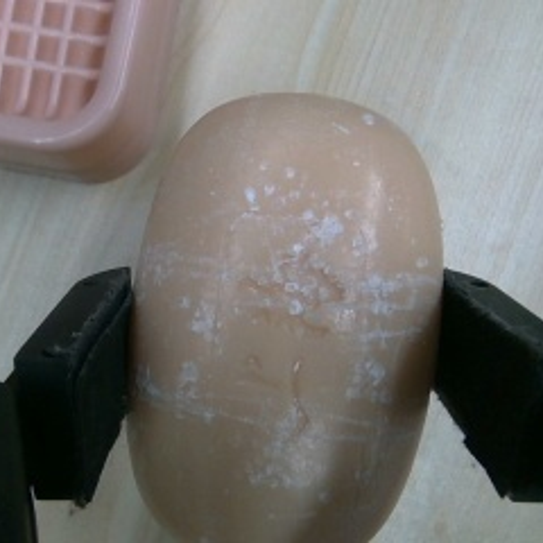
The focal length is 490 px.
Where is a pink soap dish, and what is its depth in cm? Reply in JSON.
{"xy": [3, 82], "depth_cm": 12.0}
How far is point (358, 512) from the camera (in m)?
0.079
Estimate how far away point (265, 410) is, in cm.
7.6
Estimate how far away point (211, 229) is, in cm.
7.8
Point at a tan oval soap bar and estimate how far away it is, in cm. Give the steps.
Position in the image: (290, 277)
Endpoints: (136, 309), (434, 332)
Size in pixels = sqrt((434 - 136)**2 + (332 - 309)**2) = 299 px
Actual size ~ 5.1 cm
Depth = focal length * actual size / size in pixels = 490 * 5.1 / 299 = 8.4 cm
